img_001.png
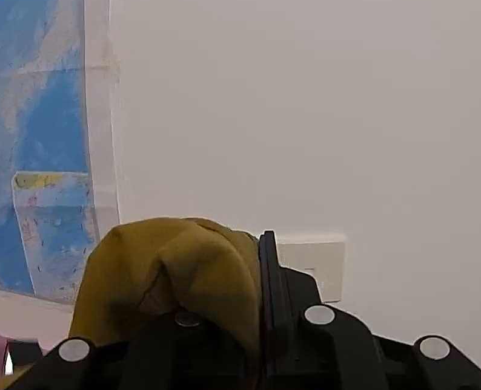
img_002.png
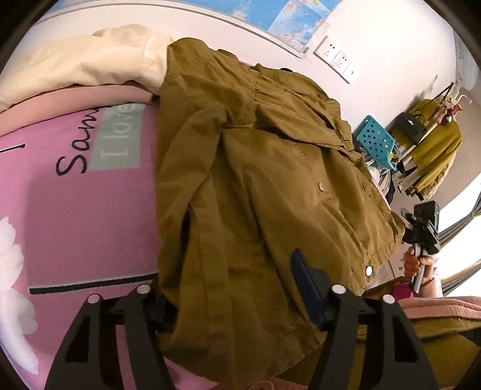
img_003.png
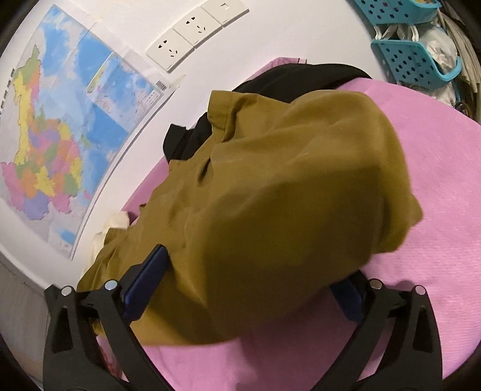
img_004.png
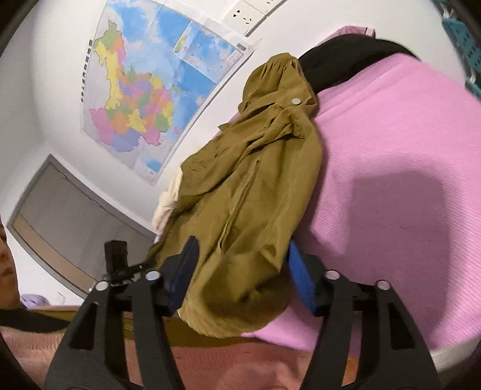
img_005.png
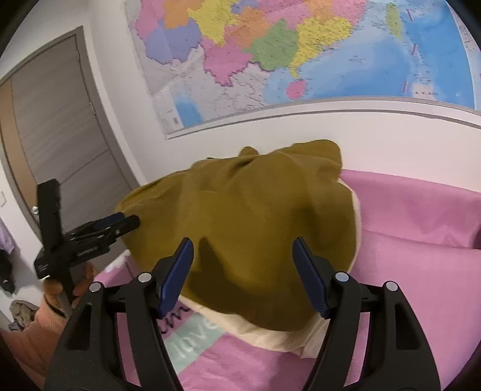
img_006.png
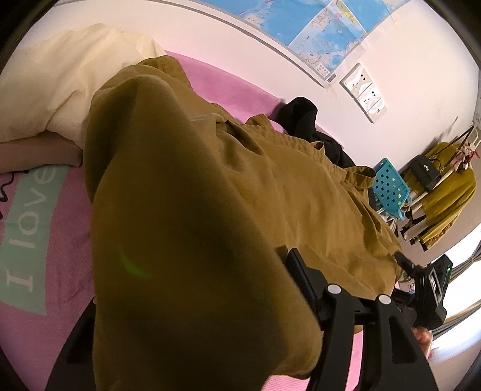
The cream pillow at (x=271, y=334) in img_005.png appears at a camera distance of 0.116 m.
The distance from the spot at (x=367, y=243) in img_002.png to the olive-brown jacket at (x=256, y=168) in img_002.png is 0.176 m.
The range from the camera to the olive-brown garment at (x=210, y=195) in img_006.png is 0.057 m.
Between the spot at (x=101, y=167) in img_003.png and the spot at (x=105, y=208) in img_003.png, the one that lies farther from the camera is the spot at (x=105, y=208) in img_003.png.
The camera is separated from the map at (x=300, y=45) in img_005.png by 0.180 m.
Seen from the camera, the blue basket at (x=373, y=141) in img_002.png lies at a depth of 0.754 m.
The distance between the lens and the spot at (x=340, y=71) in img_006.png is 0.316 m.
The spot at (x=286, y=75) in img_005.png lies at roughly 0.225 m from the camera.
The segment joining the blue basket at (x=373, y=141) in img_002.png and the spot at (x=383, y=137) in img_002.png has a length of 0.068 m.
